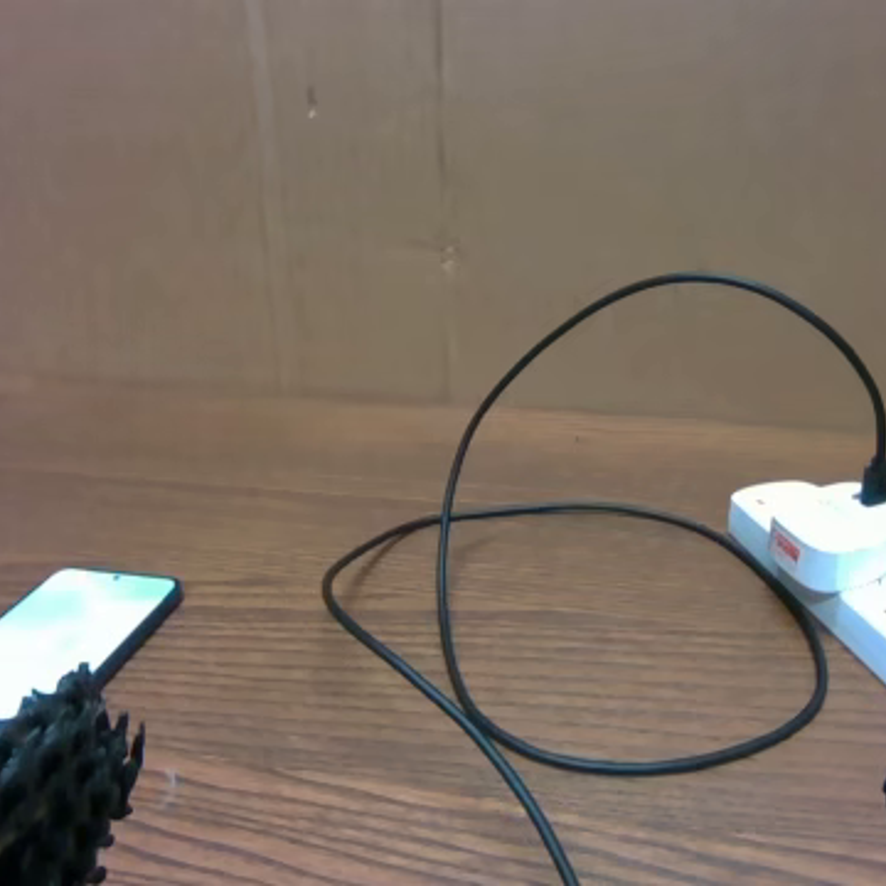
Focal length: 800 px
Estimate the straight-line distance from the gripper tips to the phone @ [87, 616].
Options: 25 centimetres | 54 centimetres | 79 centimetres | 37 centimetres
37 centimetres
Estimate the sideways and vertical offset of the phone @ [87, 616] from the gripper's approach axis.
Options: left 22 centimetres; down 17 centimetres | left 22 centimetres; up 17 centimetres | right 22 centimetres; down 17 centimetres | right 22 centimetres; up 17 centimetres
left 22 centimetres; down 17 centimetres
